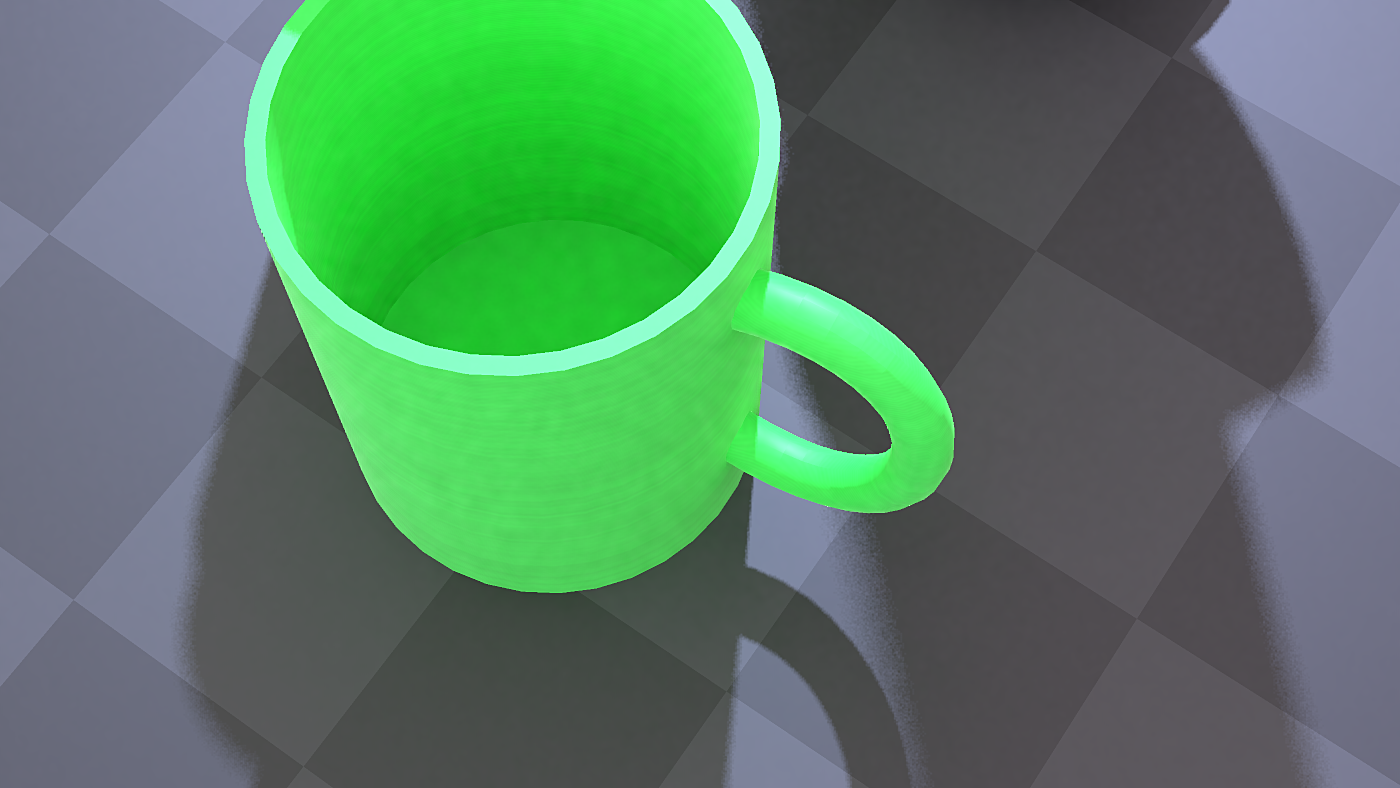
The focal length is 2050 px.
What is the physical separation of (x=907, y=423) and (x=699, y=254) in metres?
0.089

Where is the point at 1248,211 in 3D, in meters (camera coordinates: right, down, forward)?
(0.109, -0.036, 0.406)

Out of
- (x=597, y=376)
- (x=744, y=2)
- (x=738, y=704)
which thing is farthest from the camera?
(x=744, y=2)

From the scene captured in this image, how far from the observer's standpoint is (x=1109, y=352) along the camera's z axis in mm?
394

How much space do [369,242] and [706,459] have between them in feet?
0.243

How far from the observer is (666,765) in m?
0.363

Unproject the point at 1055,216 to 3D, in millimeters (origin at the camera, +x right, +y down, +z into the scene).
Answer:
(70, -35, 406)

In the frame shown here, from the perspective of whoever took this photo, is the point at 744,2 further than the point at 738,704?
Yes

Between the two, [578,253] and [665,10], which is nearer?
[665,10]

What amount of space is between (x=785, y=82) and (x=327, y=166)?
0.117m

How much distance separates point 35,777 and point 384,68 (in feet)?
0.460

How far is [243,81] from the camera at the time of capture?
41.7cm

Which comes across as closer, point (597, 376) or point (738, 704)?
point (597, 376)

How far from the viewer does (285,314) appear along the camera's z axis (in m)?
0.397

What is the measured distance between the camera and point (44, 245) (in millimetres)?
402

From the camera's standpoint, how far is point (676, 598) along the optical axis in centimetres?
37.5

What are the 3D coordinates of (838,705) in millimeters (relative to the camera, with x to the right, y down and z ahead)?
(25, 56, 367)

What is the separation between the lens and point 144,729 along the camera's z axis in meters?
0.365

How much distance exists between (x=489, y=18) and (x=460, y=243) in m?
0.072

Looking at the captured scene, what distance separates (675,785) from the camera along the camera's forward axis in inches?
14.23

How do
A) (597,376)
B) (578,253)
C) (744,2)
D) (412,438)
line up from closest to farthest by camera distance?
(597,376), (412,438), (578,253), (744,2)

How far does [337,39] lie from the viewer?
12.41 inches

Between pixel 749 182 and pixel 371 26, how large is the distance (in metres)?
0.064
